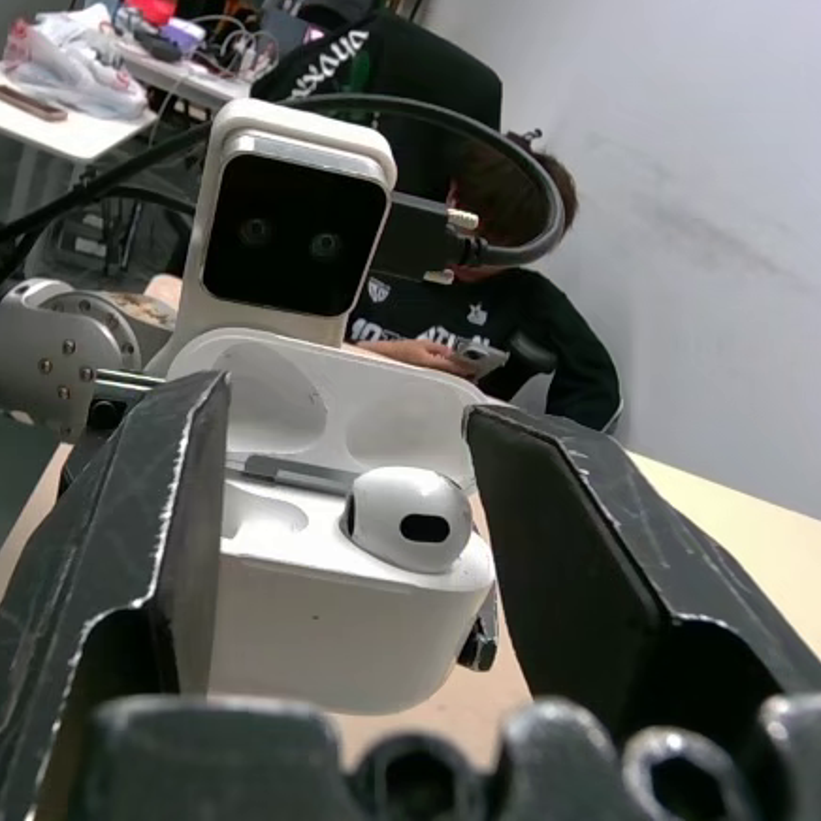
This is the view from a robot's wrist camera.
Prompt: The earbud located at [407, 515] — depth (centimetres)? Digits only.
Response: 11.5

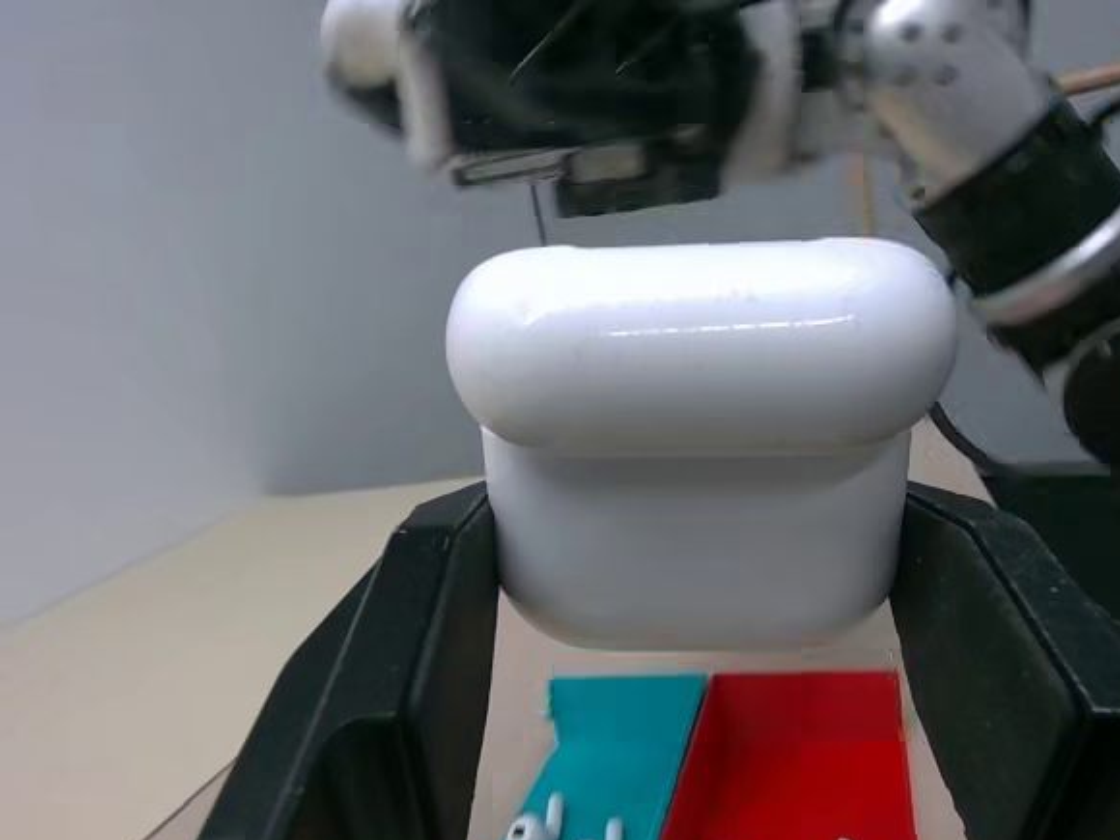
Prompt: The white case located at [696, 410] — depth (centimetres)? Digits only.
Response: 7.3

